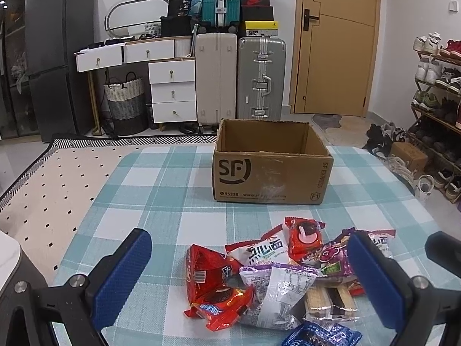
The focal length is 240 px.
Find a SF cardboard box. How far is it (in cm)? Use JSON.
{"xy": [262, 162], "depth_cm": 45.3}
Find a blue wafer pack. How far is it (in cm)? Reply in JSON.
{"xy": [330, 344], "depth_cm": 20.6}
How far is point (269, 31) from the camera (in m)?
1.899
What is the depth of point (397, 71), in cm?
238.6
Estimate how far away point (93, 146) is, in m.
1.917
